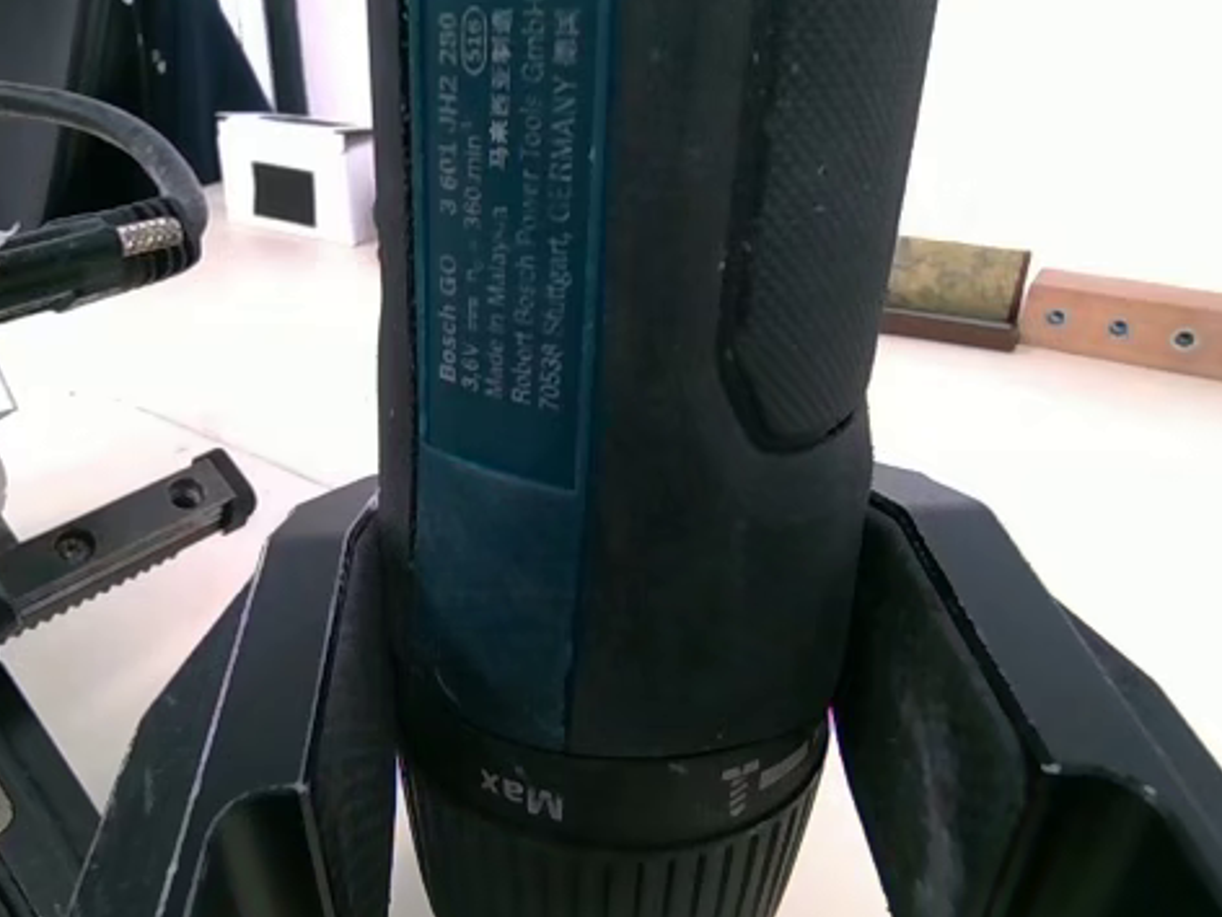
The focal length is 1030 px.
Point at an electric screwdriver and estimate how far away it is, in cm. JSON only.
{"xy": [651, 53], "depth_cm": 5.6}
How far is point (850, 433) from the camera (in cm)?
6.9
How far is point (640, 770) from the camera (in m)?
0.074
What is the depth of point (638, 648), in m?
0.070
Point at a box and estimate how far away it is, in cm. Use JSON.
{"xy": [293, 172], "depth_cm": 73.5}
